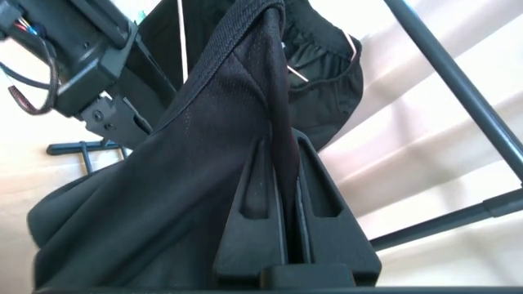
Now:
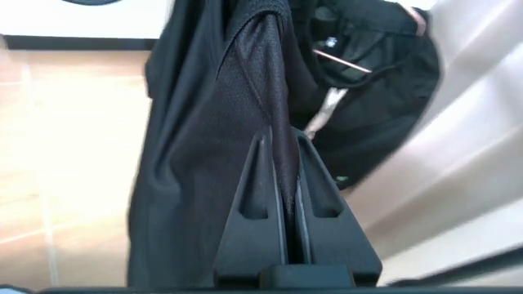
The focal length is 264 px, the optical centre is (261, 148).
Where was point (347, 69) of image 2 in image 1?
[290, 74]
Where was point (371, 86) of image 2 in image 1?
[306, 93]
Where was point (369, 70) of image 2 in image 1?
[307, 79]
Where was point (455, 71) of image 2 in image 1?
[371, 95]
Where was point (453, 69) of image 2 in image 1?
[368, 93]
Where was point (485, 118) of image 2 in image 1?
[384, 137]
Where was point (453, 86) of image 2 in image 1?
[367, 108]
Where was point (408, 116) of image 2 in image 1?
[330, 125]
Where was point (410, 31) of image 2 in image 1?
[344, 54]
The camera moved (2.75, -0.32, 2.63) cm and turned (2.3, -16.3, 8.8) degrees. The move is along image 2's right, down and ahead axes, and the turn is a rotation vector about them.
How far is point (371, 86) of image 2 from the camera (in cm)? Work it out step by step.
Match in image 1: (306, 93)
Lens distortion: small
With the camera's turn undone = (306, 93) rotated by (-2.3, 16.3, -8.8) degrees = (379, 87)
Parallax in x = 379 - 371 = 8 px, too small to triangulate
Depth ≈ 46.4 cm
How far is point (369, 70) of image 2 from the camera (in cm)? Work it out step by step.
Match in image 1: (307, 79)
Lens distortion: small
With the camera's turn undone = (307, 79) rotated by (-2.3, 16.3, -8.8) degrees = (378, 72)
Parallax in x = 378 - 369 = 9 px, too small to triangulate
Depth ≈ 45.8 cm
